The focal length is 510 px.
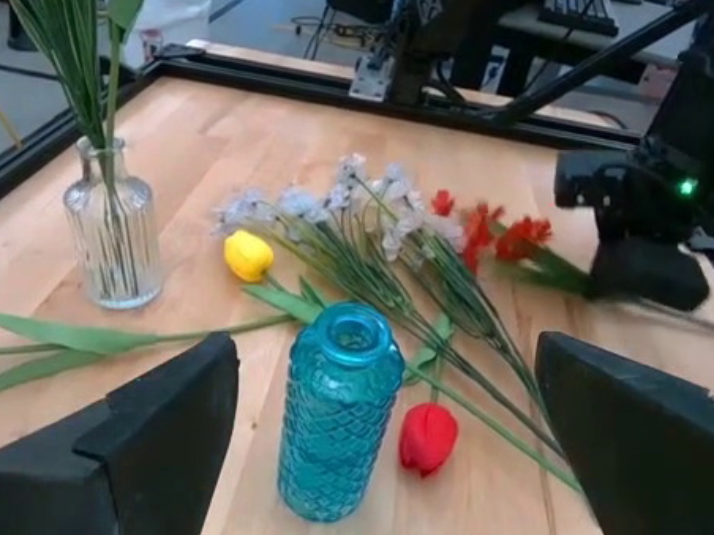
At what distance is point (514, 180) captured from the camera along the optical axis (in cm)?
65.9

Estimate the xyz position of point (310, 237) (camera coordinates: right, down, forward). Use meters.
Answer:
(-0.044, -0.028, 0.477)

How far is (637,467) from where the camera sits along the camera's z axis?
7.8cm

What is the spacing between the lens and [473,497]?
0.318m

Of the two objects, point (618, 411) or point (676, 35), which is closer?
point (618, 411)

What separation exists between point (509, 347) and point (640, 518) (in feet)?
1.139

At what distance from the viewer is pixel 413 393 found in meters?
0.374

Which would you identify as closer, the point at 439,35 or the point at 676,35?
the point at 439,35

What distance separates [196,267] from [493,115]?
1.667 ft

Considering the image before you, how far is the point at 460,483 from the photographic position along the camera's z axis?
1.063 ft

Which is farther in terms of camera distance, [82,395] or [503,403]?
[503,403]

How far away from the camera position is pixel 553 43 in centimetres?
104.6

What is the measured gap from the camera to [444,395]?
378 mm

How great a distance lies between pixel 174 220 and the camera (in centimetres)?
49.1

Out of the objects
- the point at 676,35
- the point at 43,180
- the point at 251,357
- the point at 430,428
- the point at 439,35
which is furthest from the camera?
the point at 676,35

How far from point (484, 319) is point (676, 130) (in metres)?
0.196

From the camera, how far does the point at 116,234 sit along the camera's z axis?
0.360 m

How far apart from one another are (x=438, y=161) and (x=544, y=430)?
396mm

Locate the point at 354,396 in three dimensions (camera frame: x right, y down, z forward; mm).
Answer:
(-1, 56, 222)

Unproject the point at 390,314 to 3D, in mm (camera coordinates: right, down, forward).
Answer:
(28, 40, 431)

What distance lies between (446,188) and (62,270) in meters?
0.415

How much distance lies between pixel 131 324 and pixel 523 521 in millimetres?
304

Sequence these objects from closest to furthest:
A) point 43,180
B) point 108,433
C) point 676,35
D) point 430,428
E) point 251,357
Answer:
point 108,433 < point 430,428 < point 251,357 < point 43,180 < point 676,35
